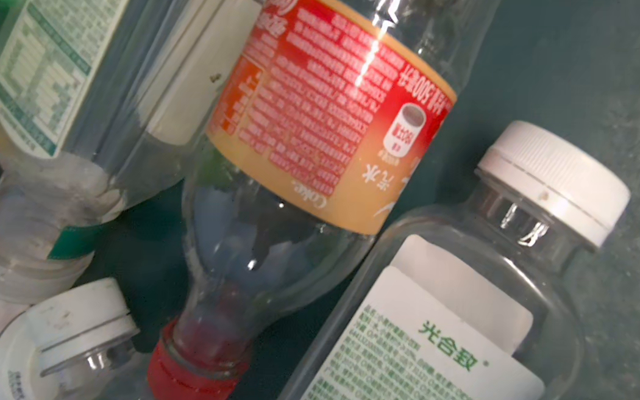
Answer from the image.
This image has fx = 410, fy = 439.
Query: For the spot at (46,55) and the spot at (445,154), which is farther from the camera?
Result: the spot at (445,154)
Query: For the spot at (379,1) and the spot at (209,310), which is farther from the camera?
Result: the spot at (209,310)
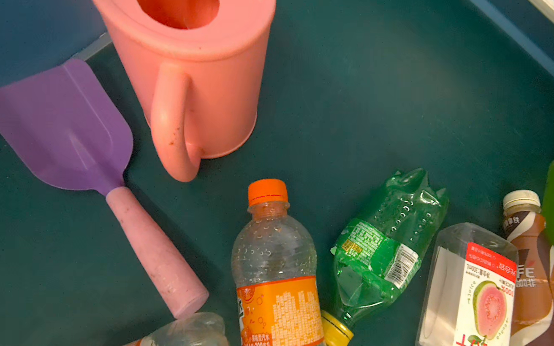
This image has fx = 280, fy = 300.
Query: For the spot at (56,240) and the spot at (497,104), which is farther from the camera?
Result: the spot at (497,104)
Query: For the spot at (425,71) and the spot at (254,313), which is farther from the camera?
Result: the spot at (425,71)
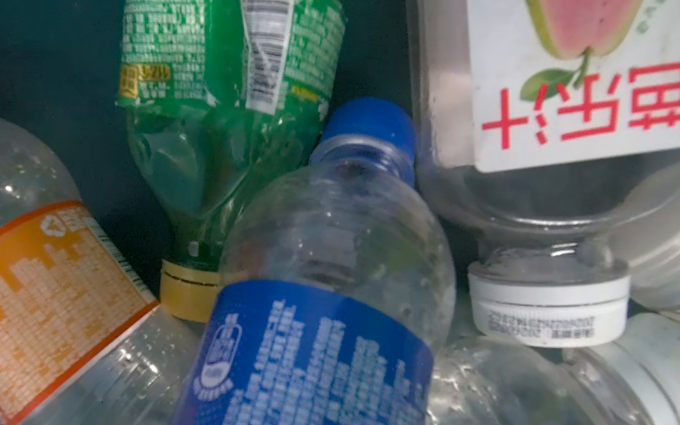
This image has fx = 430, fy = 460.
Query: For the spot at (87,8) and the spot at (276,406), which is farther from the camera?
Result: the spot at (87,8)
Query: For the spot at (78,392) and the spot at (564,283), which is farther from the camera?
Result: the spot at (564,283)
